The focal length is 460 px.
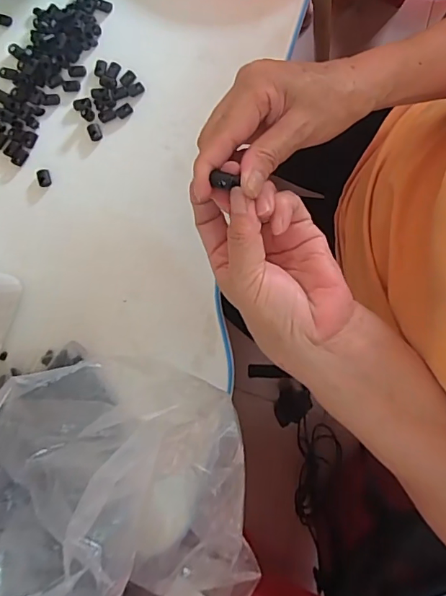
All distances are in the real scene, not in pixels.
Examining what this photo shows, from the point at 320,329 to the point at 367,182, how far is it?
21.4cm

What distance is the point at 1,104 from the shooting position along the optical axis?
41.4 cm

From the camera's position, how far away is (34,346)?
429 millimetres

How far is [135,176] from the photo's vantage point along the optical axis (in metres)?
0.410

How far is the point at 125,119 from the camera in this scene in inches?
15.82

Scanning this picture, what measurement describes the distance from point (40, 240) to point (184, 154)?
14.8cm

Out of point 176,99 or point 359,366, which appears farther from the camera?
point 176,99

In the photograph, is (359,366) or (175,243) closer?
(359,366)

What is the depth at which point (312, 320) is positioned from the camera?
10.79 inches

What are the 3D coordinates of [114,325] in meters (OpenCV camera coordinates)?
(-0.090, 0.011, 0.420)

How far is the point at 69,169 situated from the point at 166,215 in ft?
0.331

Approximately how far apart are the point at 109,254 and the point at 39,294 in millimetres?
69

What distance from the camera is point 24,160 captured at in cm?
41.9

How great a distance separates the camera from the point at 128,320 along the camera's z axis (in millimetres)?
419

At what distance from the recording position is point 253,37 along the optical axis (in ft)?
1.261

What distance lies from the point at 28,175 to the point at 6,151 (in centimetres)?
3.0

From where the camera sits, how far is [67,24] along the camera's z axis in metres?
0.394

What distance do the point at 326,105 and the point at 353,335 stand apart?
0.137m

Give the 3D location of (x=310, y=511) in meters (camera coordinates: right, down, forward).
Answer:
(0.167, 0.352, 0.976)

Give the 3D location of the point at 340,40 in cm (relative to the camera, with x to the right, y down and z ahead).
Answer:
(30.3, -67.1, 103.1)
